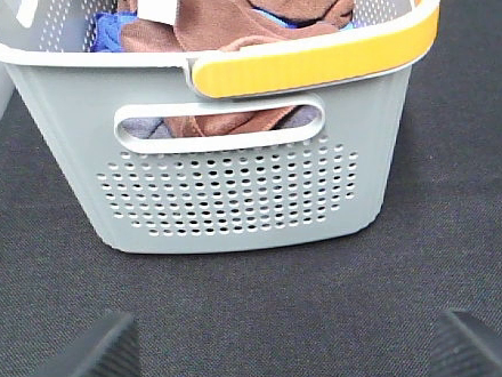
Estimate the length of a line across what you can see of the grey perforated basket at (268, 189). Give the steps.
Real size: about 22.2 cm
Edges: (26, 103), (403, 103)
Size in pixels = 403 - 26 = 377 px
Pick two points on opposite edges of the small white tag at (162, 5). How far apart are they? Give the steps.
Real size: about 3.3 cm
Edges: (138, 0), (177, 8)
Size in pixels = sqrt((177 - 138)^2 + (8 - 0)^2) = 40 px
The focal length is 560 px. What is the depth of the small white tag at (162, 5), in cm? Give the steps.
Distance = focal length * real size / size in pixels = 560 * 3.3 / 40 = 46.2 cm
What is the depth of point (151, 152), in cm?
34.1
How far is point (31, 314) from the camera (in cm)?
41.1
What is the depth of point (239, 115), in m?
0.36
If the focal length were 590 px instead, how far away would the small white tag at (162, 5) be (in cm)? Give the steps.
Distance = focal length * real size / size in pixels = 590 * 3.3 / 40 = 48.7 cm
